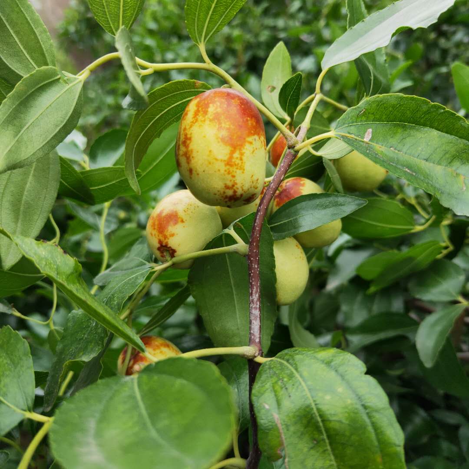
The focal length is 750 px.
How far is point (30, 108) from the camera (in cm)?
21.7
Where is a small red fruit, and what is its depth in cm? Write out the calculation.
Position in the image: (152, 349)
Endpoints: (117, 367), (173, 344)
Size in pixels = √((173 − 117)² + (367 − 344)²) = 61 px
Actual size ≈ 2.1 cm
Depth = focal length × actual size / size in pixels = 750 × 2.1 / 61 = 25.8 cm
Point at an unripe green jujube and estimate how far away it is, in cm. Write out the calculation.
Position in the image: (222, 148)
Endpoints: (216, 89), (228, 206)
Size in pixels = √((228 − 216)² + (206 − 89)²) = 118 px
Actual size ≈ 3.6 cm
Depth = focal length × actual size / size in pixels = 750 × 3.6 / 118 = 22.9 cm
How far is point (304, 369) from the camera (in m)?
0.210
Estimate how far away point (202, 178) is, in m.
0.234
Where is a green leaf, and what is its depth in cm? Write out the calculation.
Position in the image: (233, 289)
Endpoints: (229, 345), (239, 220)
Size in pixels = √((239 − 229)² + (345 − 220)²) = 125 px
Actual size ≈ 4.2 cm
Depth = focal length × actual size / size in pixels = 750 × 4.2 / 125 = 25.2 cm
